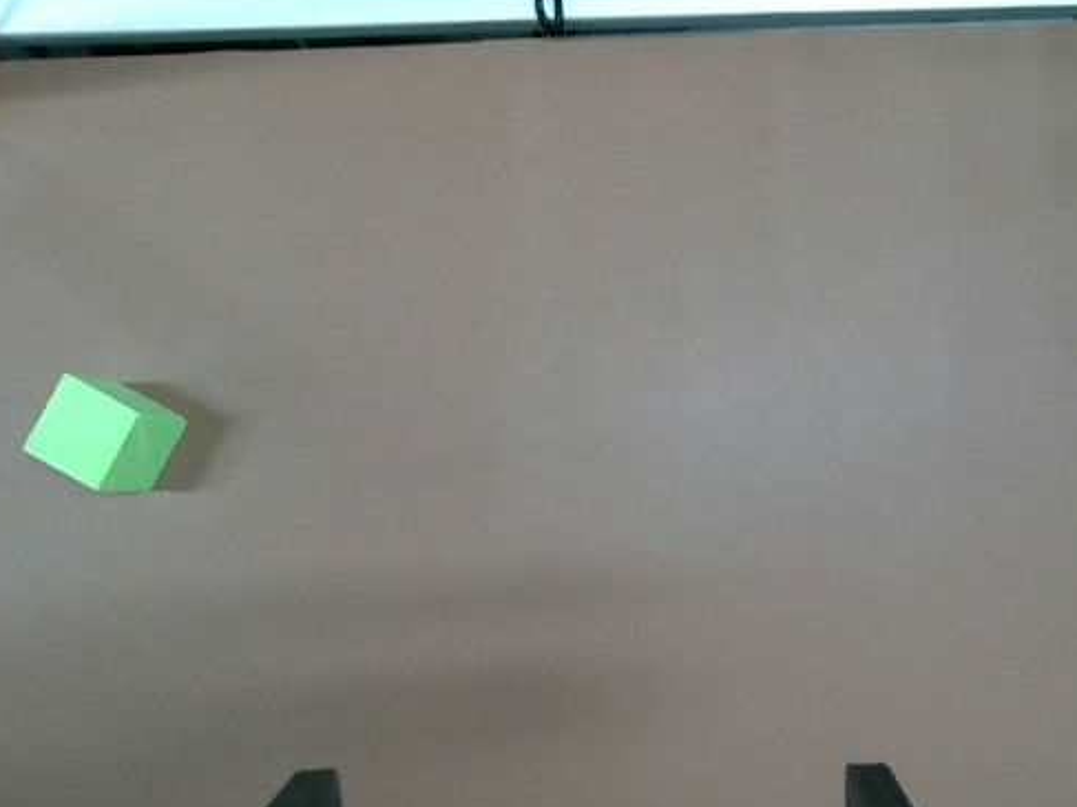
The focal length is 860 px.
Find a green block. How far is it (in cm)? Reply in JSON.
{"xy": [100, 434], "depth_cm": 57.9}
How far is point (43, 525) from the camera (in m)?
0.638
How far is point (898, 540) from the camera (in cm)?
64.1
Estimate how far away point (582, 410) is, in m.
0.642
